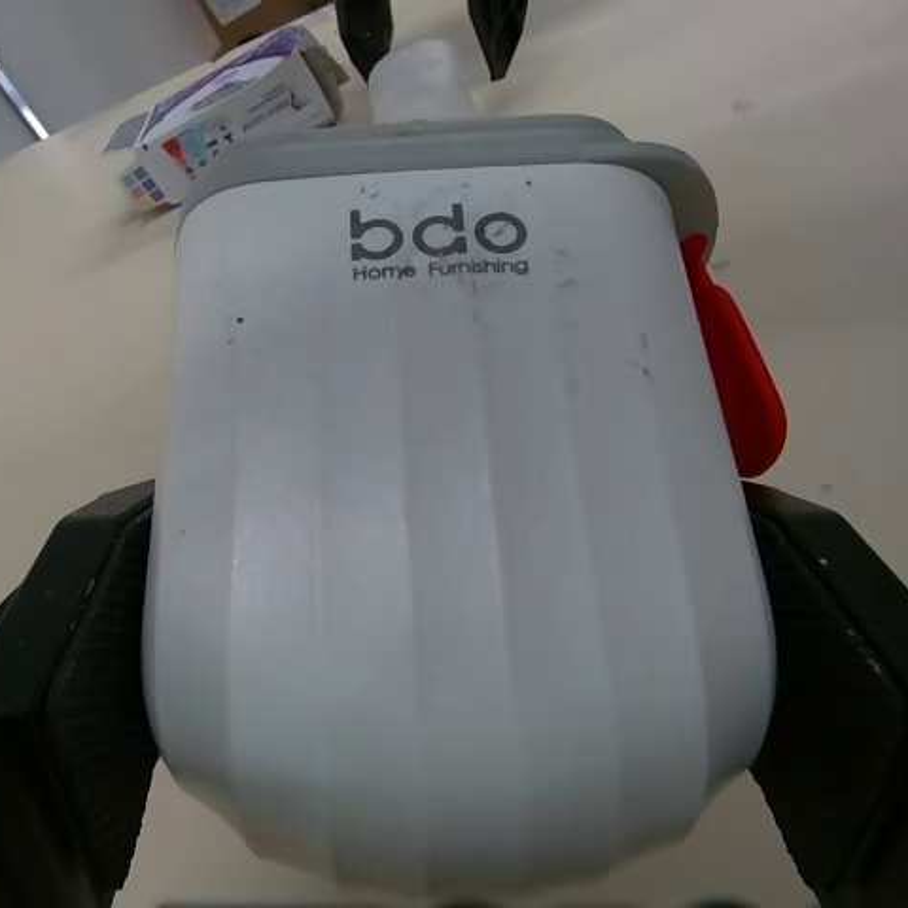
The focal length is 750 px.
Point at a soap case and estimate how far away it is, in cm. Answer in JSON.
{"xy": [453, 530], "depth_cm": 6.6}
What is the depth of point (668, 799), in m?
0.063
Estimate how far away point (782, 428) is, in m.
0.089
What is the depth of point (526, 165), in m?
0.085
